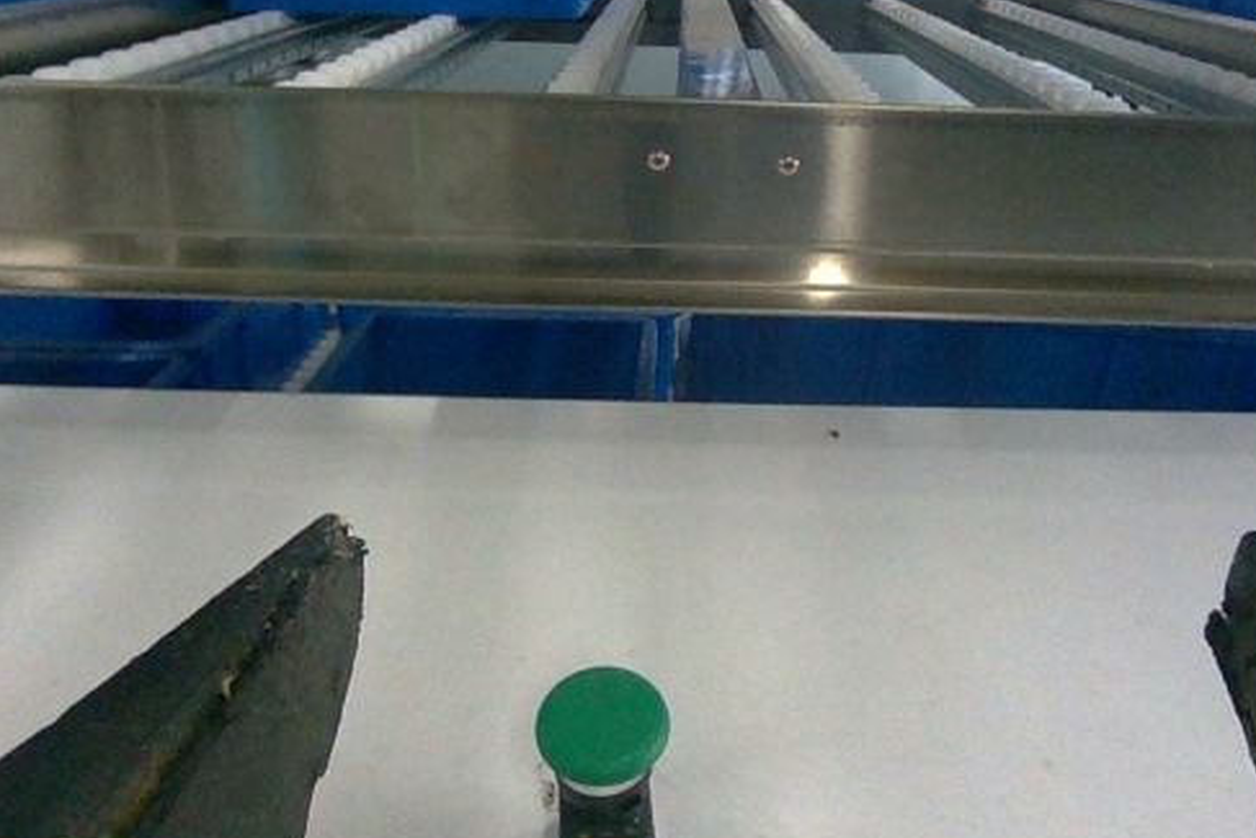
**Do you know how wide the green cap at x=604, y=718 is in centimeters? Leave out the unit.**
3.7

